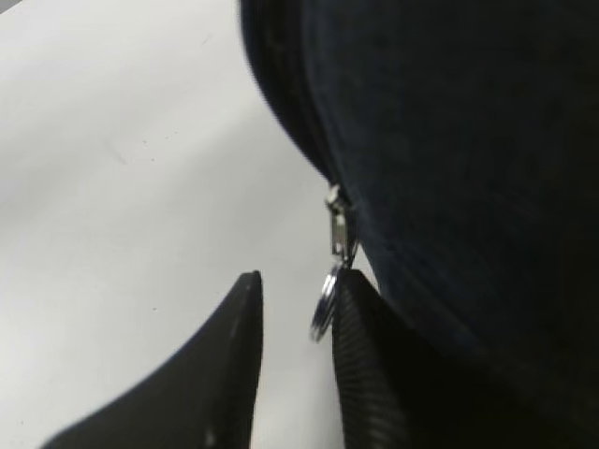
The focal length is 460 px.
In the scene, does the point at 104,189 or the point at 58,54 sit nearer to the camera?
the point at 104,189

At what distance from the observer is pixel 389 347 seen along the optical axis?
0.271 ft

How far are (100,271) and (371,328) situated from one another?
17.2 cm

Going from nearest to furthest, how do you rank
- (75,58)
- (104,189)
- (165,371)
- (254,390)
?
(165,371) < (254,390) < (104,189) < (75,58)

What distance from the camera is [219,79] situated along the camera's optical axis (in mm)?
298

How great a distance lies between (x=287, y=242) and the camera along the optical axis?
0.20m

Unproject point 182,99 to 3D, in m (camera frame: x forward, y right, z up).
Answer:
(0.295, -0.077, 0.069)

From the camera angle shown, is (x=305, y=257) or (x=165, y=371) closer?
(x=165, y=371)

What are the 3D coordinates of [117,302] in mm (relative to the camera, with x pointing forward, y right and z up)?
(206, -82, -42)

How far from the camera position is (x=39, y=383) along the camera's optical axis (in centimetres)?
19.0

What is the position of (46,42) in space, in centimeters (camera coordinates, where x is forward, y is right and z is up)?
(42.0, -23.1, 15.0)

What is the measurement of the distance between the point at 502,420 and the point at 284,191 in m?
0.17

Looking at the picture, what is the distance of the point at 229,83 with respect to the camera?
292mm

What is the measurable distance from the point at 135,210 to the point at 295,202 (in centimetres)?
8.8

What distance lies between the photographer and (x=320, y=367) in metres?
0.16

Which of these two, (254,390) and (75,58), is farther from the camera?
(75,58)

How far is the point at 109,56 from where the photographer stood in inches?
14.26

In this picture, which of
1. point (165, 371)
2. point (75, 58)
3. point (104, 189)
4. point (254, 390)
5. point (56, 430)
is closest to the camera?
point (165, 371)

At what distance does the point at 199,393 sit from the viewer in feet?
0.22

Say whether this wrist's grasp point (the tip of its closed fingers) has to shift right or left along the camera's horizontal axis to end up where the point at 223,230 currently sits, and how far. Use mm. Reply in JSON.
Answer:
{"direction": "left", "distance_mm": 36}

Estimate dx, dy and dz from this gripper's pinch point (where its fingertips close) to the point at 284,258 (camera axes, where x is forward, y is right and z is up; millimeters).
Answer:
(75, -6, 4)

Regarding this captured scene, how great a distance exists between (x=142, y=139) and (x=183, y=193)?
0.06 meters

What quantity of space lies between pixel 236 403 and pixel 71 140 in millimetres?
275

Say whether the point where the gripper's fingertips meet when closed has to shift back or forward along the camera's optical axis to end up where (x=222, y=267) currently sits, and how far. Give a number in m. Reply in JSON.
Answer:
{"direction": "forward", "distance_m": 0.081}

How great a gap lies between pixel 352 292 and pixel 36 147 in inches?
11.16

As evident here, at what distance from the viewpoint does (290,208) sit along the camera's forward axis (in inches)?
8.37

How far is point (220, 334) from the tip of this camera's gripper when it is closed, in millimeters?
37
